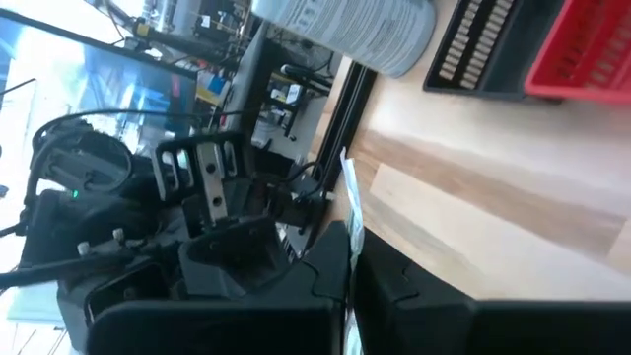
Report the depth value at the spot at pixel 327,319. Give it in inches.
about 1.4 in
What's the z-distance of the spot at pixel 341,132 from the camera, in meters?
about 0.535 m
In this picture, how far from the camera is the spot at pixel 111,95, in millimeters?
about 774 mm
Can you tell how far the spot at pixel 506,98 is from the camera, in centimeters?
about 21.9 cm
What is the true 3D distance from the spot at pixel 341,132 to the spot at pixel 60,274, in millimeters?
about 421 mm
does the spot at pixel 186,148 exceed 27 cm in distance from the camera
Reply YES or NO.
NO
